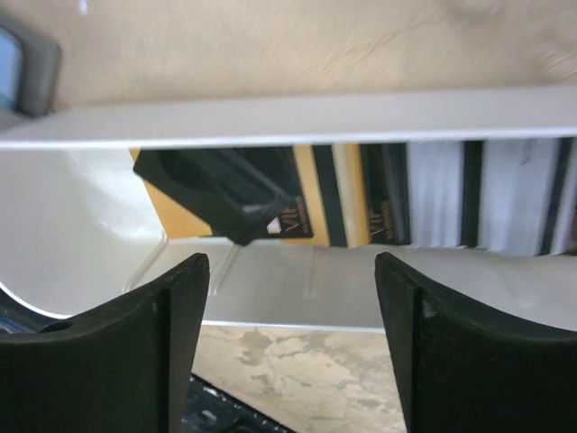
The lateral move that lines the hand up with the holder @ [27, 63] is fifteen centimetres left.
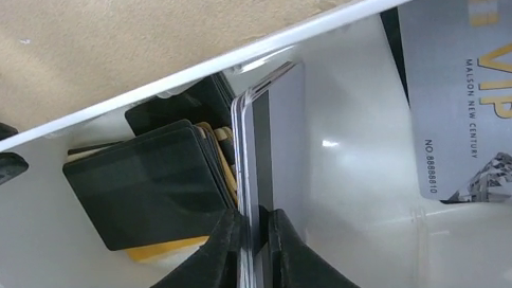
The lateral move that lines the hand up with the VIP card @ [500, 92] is nine centimetres right.
